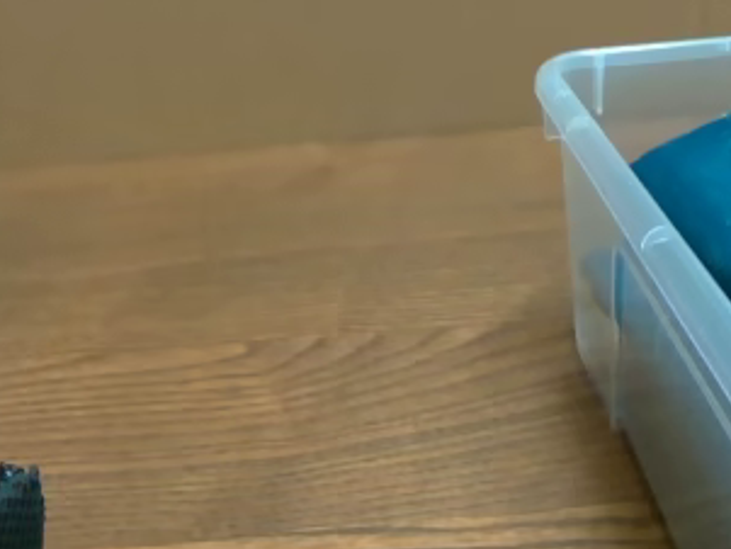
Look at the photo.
Query: What's the straight distance from pixel (275, 535) over to pixel (176, 351)? Answer in metres. Round it.
Result: 0.14
Query: How far off is pixel (275, 535) from whoever took this picture? Answer in metres. Round it.
Result: 0.31
Query: How much distance separates the camera from pixel (392, 472)? Answer in metres. Round it.
Result: 0.33
